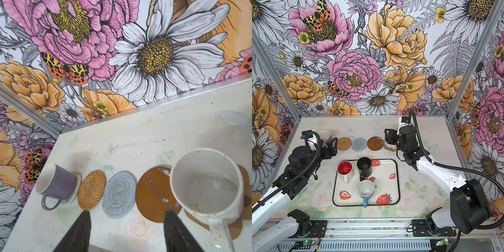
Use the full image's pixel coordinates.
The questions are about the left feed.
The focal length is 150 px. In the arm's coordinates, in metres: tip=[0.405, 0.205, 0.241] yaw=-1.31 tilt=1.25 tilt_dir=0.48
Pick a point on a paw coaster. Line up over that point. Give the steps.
Paw coaster: pixel (250, 201)
Where the gripper would land: (203, 250)
Gap right in the image ≈ 0.092 m
Gap up in the image ≈ 0.056 m
Image right, in the arm's axes = (cos(yaw), sin(yaw)) = (cos(-1.31), sin(-1.31)) = (0.258, -0.966)
Image up, in the arm's axes = (-sin(yaw), cos(yaw)) = (0.966, 0.258)
Move = gap right * image right + gap up * image up = 0.092 * (0.258, -0.966) + 0.056 * (0.966, 0.258) = (0.078, -0.074) m
Goal = tip + move = (0.405, 0.205) + (0.078, -0.074) = (0.483, 0.131) m
Length of the move = sqrt(0.078^2 + (-0.074)^2) = 0.108 m
Lined up to begin with (within 0.02 m)? 0.108 >= 0.02, so no
